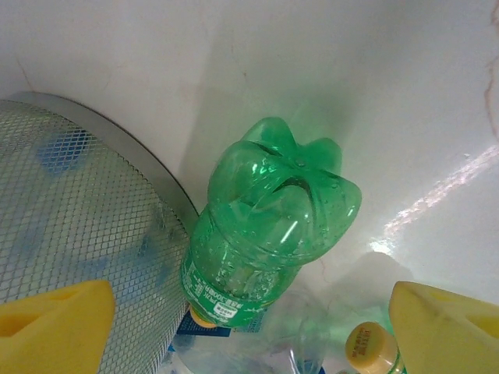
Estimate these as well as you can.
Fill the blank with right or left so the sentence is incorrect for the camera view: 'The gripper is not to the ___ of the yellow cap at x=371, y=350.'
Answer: left
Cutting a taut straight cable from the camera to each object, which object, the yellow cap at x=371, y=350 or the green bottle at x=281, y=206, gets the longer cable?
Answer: the yellow cap
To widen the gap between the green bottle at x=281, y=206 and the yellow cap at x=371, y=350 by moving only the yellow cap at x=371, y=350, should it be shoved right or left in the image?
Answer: right
